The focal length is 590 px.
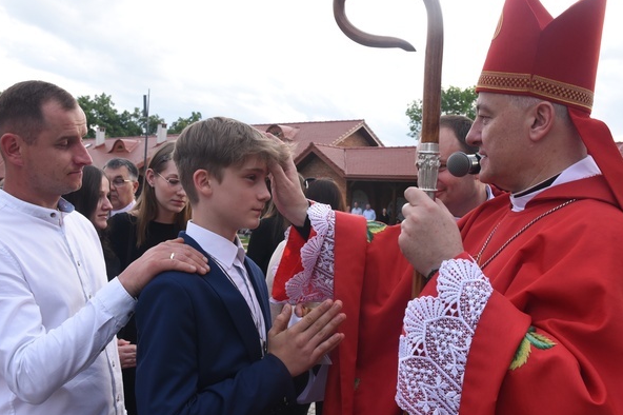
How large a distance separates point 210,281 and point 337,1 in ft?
3.29

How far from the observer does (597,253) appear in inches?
62.3

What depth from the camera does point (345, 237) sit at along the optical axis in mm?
2267

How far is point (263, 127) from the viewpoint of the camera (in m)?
26.9

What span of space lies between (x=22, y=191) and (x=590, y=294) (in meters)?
1.90

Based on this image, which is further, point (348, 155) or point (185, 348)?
point (348, 155)

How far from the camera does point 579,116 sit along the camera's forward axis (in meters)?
1.85

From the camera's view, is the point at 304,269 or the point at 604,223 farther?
the point at 304,269

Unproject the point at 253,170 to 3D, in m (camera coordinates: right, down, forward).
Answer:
(-0.20, -0.13, 2.02)

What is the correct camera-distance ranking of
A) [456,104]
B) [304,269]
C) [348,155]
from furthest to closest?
[456,104]
[348,155]
[304,269]

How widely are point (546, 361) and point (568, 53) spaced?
1.01 metres

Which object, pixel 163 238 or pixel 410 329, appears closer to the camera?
pixel 410 329

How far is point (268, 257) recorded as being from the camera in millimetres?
4207

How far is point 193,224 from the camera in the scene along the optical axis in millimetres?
2022

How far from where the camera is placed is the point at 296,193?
2.32 meters

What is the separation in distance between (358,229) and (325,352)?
22.1 inches

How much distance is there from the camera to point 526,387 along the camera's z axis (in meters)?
1.47

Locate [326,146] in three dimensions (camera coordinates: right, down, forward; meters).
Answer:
(0.64, -2.54, 24.90)

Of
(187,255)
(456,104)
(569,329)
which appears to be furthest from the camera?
(456,104)

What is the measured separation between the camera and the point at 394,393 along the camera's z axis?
2.04 metres

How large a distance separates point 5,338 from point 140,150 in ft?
105

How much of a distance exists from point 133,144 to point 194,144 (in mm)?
32952

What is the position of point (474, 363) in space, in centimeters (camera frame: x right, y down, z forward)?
(42, 40, 153)
